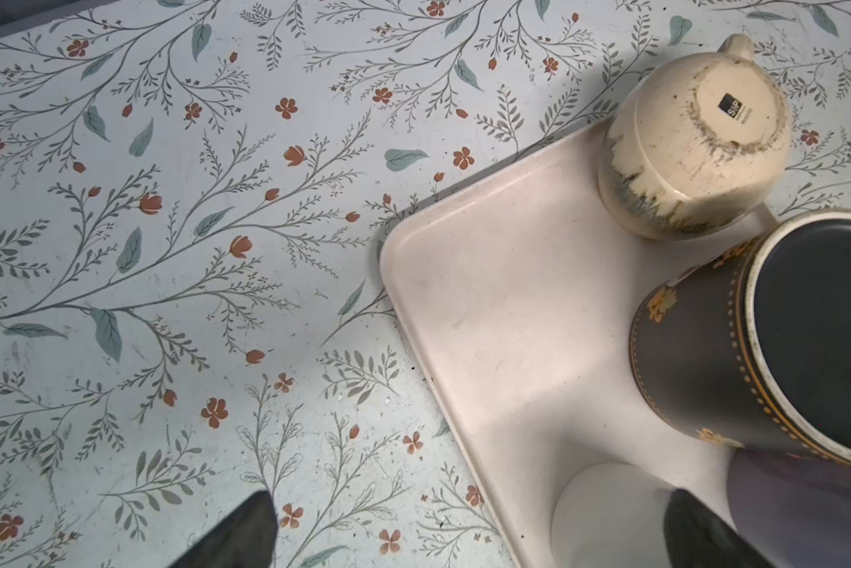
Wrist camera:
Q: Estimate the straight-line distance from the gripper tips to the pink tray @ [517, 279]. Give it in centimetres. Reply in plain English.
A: roughly 19.4 centimetres
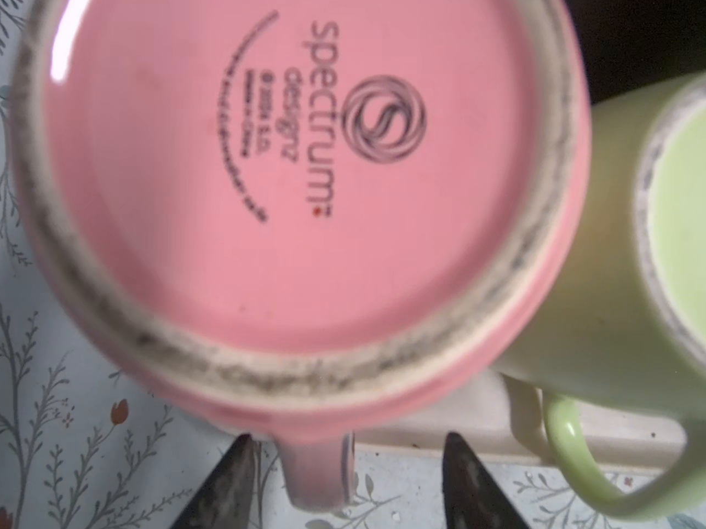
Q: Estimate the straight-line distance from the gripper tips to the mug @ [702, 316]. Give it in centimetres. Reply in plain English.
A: roughly 7.9 centimetres
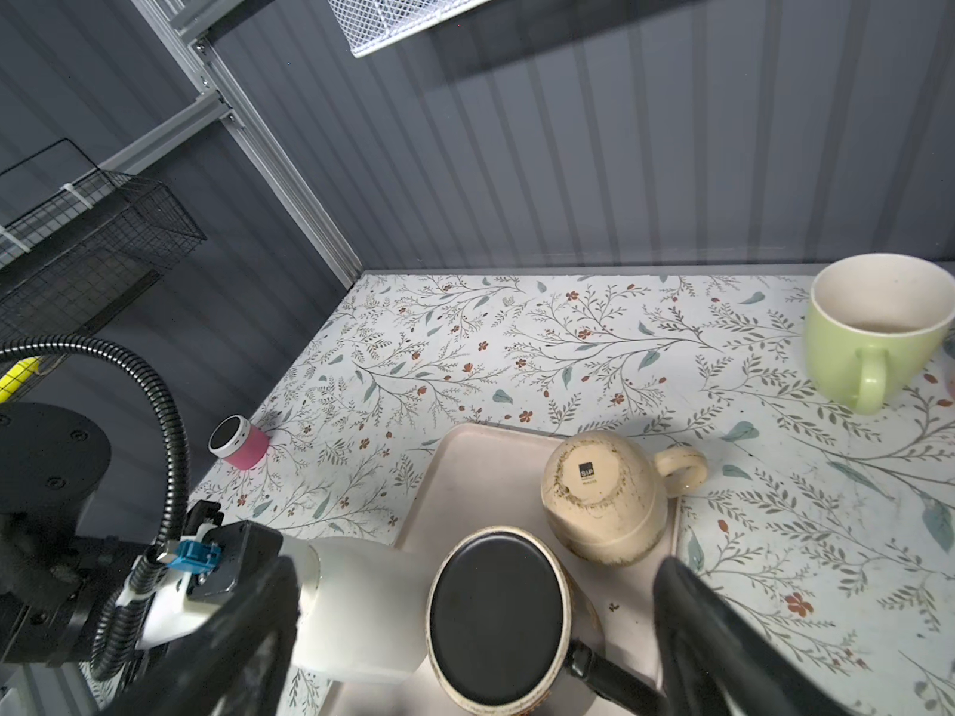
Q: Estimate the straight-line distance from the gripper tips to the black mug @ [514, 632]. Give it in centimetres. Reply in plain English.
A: roughly 18.8 centimetres
